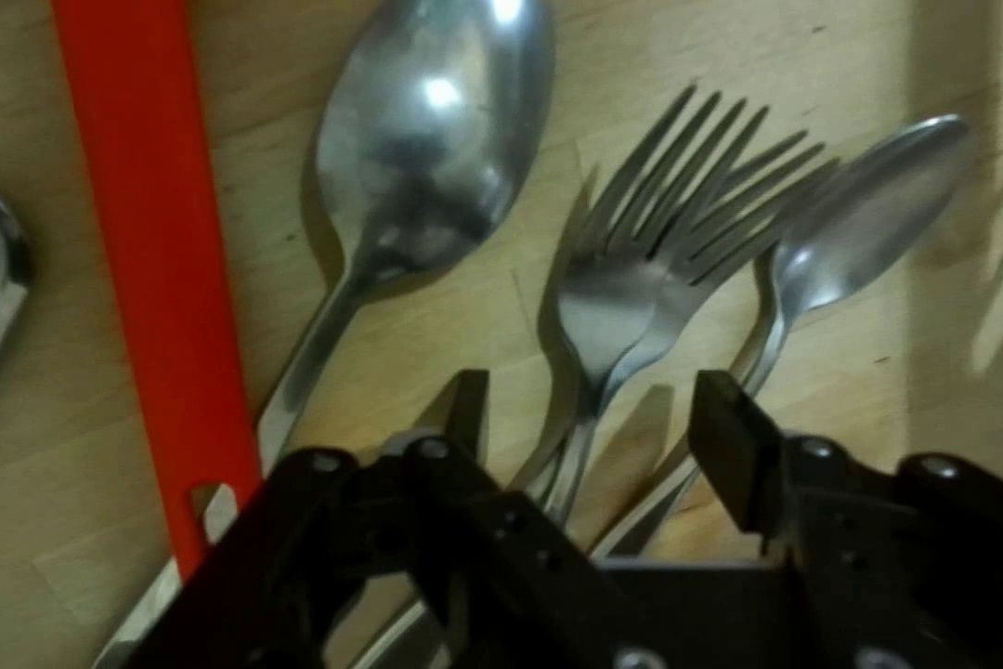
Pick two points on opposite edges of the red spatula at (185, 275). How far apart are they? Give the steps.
Actual size ≈ 2.0 cm
Edge pixels: (115, 290), (226, 268)
Size in the image = √((226 − 115)² + (290 − 268)²) = 113 px
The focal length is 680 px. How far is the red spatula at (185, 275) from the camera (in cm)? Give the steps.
Distance from the camera = focal length × actual size ÷ size in the image = 680 × 2.0 ÷ 113 = 12.0 cm
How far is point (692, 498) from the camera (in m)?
0.200
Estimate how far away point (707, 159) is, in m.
0.158
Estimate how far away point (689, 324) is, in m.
0.175
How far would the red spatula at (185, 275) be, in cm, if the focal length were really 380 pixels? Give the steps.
Distance from the camera = focal length × actual size ÷ size in the image = 380 × 2.0 ÷ 113 = 6.7 cm
